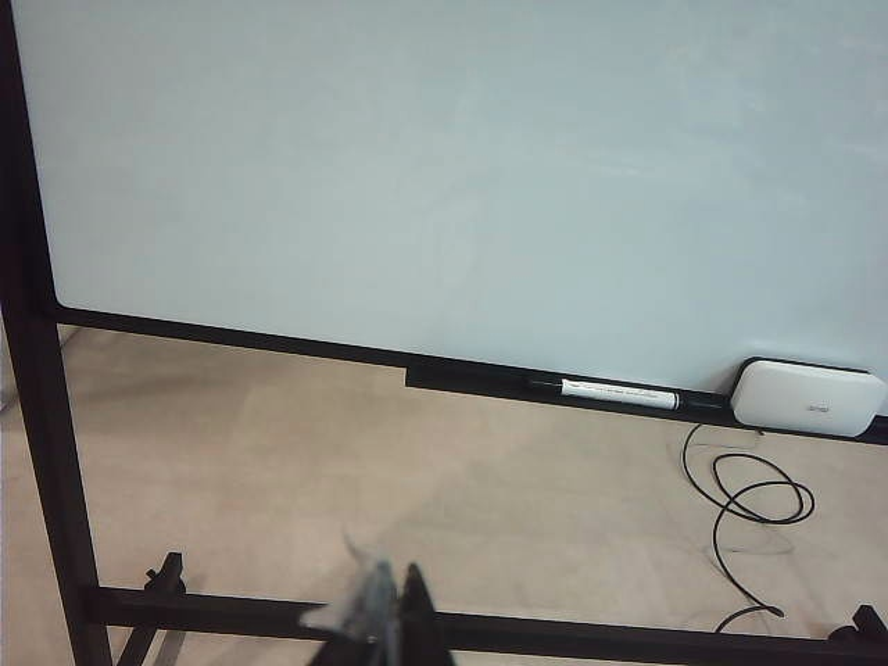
1. The whiteboard at pixel 416,167 — depth, in centimeters? Digits only.
48.0
